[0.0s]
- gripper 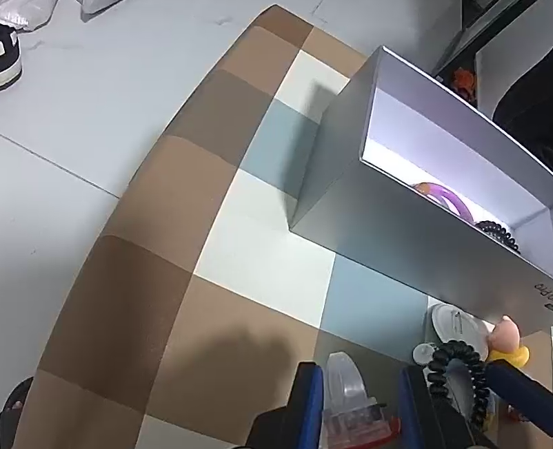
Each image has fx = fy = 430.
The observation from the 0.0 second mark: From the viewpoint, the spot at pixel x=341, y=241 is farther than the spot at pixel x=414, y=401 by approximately 118 millimetres.
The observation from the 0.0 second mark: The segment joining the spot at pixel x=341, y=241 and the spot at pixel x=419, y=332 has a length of 68 millimetres.
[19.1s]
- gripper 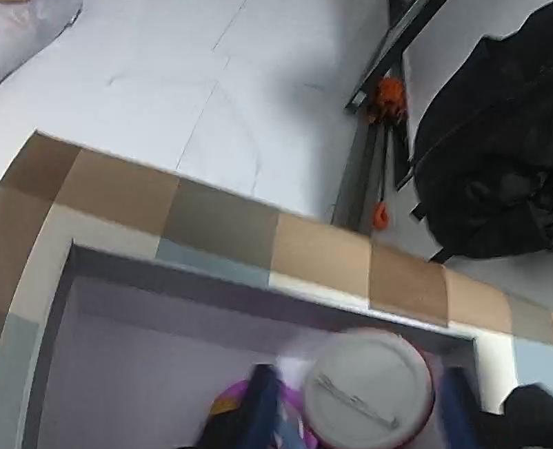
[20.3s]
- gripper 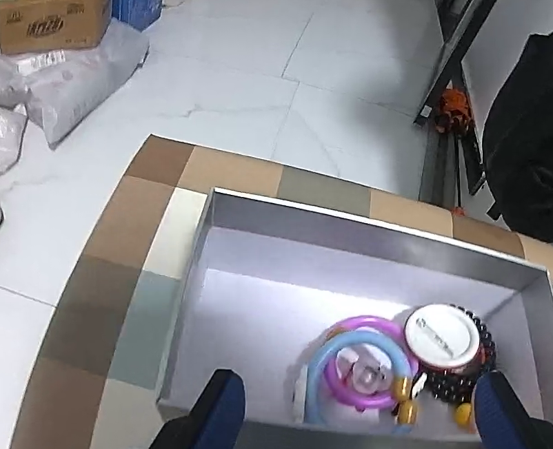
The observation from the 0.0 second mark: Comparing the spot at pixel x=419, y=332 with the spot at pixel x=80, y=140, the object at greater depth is the spot at pixel x=80, y=140.
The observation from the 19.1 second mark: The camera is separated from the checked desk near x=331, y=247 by 261 millimetres.
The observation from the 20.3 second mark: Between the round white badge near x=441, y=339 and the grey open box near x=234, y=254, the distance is 116 millimetres.
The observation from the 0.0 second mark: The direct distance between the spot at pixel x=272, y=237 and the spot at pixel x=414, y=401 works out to 126 millimetres.
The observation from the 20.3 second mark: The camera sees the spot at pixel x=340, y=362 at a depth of 195 millimetres.
